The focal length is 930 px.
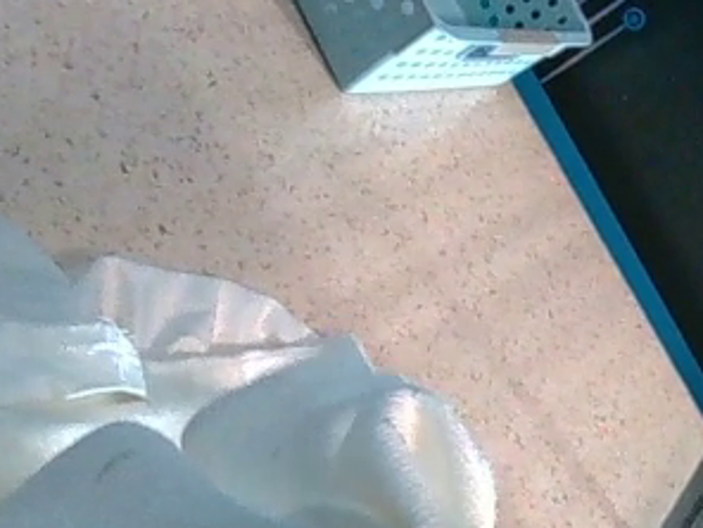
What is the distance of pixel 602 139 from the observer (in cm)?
75.7

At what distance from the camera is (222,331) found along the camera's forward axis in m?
0.40

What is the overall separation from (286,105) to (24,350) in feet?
0.97

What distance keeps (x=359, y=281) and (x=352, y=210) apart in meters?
0.04

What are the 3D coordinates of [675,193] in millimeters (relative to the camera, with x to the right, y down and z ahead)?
(264, -57, 731)

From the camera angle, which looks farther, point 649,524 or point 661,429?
point 661,429

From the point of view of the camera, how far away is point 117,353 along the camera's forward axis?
0.27 m

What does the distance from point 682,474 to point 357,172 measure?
32.5cm

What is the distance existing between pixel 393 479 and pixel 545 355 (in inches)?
20.05

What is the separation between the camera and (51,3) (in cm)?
43.2

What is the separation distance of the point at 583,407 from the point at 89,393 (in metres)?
0.40

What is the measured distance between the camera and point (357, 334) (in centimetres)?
47.3

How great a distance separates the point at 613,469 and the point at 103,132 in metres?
0.37

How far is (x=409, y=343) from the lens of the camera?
1.630 feet

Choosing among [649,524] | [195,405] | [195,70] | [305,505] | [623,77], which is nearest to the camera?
[305,505]

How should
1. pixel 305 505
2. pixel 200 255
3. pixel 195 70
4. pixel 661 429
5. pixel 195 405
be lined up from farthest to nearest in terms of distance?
pixel 661 429
pixel 195 70
pixel 200 255
pixel 195 405
pixel 305 505

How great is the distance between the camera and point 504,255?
1.975ft

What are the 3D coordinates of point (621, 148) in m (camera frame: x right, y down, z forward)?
(0.224, -0.096, 0.750)

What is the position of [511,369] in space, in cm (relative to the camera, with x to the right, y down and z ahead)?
(9.7, 6.3, 55.0)

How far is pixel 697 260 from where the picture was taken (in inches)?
28.87

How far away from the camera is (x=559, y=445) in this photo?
1.806 ft

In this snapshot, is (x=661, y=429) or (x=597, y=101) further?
(x=597, y=101)

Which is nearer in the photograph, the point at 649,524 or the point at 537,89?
the point at 649,524
